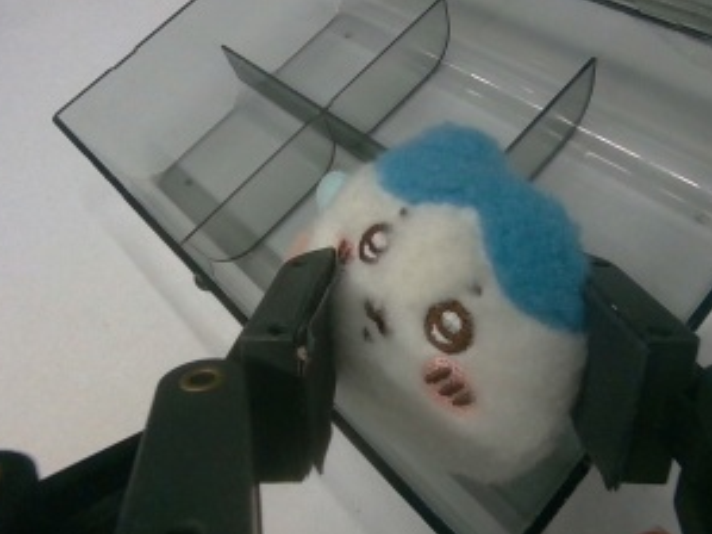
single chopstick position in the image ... Not in this picture.
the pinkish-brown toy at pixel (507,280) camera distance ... Pinkish-brown toy not visible.
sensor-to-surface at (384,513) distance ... 13.3 cm.
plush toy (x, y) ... (460,306)
